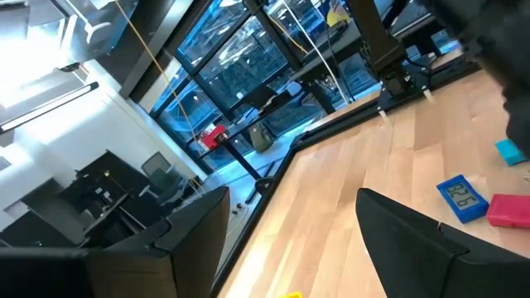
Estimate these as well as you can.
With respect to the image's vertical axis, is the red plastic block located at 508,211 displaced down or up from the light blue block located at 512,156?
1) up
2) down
2
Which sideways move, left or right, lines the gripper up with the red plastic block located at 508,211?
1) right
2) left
1
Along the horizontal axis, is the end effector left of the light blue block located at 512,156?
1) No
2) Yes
2
